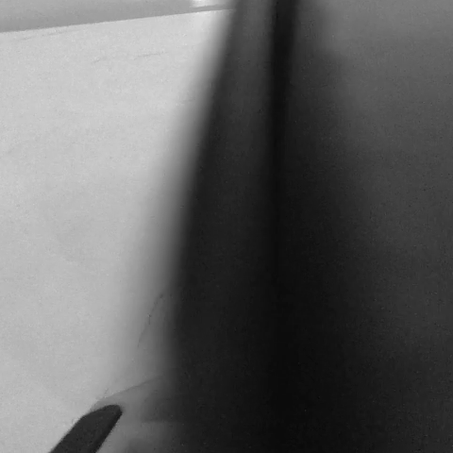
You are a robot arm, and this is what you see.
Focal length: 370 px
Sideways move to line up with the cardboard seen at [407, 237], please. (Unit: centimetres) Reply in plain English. Should be 8.7 cm right.
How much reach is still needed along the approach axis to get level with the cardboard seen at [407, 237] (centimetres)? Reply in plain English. That'd be 12.7 cm.
